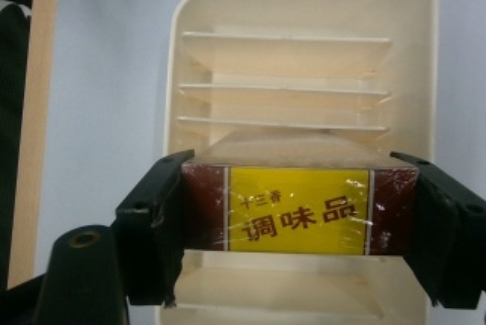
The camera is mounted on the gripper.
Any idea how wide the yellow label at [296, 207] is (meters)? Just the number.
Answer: 0.021
